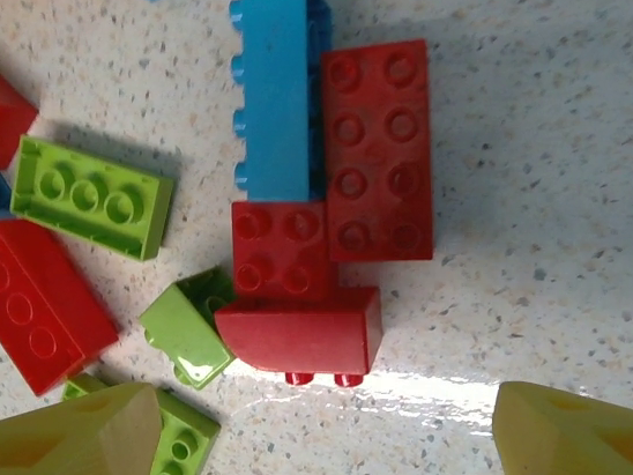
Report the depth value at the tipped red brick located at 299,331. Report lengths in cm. 13.3 centimeters
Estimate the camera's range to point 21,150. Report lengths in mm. 175 millimeters
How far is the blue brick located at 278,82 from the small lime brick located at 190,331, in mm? 81 millimeters
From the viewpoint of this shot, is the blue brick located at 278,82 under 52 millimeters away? No
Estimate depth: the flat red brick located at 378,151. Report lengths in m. 0.133 meters
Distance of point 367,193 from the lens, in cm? 13.6 centimeters
